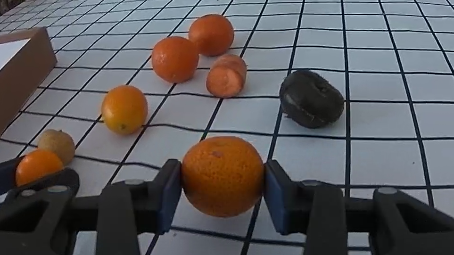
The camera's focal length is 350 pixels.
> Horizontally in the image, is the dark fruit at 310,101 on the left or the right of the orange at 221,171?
right
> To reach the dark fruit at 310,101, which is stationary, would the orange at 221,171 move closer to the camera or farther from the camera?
farther
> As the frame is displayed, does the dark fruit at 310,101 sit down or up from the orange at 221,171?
up
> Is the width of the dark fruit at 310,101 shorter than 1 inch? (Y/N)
N
